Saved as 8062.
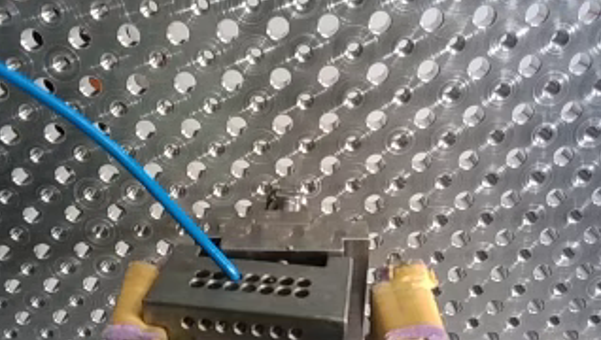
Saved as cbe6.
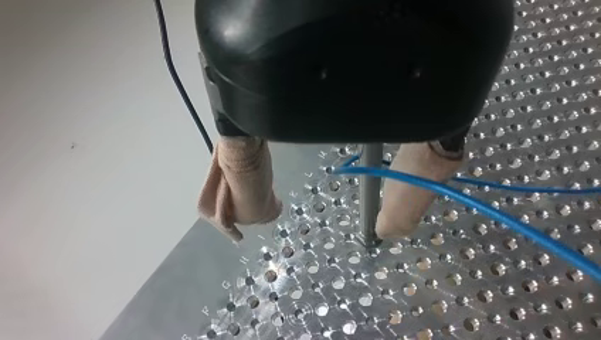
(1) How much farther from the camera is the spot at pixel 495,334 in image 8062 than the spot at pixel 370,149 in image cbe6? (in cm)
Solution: 9.5
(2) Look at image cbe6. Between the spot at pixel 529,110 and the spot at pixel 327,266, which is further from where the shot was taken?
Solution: spot at pixel 529,110
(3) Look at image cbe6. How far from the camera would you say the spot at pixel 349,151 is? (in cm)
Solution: 32.8
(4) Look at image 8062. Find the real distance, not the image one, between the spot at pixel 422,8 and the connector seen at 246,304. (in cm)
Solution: 14.4
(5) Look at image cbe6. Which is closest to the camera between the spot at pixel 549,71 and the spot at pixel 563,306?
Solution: spot at pixel 563,306
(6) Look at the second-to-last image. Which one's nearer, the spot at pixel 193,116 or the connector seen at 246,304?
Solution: connector seen at 246,304
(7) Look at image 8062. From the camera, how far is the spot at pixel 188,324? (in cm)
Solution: 14.6
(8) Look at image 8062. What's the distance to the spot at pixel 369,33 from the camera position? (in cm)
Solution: 23.2
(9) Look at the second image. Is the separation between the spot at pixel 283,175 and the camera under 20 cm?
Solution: No.
